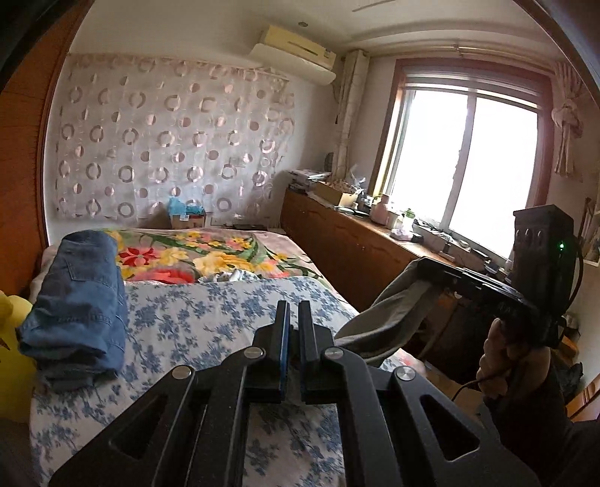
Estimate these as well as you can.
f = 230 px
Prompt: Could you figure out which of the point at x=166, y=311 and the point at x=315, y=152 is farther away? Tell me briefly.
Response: Probably the point at x=315, y=152.

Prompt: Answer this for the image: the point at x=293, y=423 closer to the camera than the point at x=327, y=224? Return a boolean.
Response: True

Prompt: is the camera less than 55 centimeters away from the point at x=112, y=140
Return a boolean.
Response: False

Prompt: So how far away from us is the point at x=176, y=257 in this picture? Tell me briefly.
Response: Close to 103 centimeters.

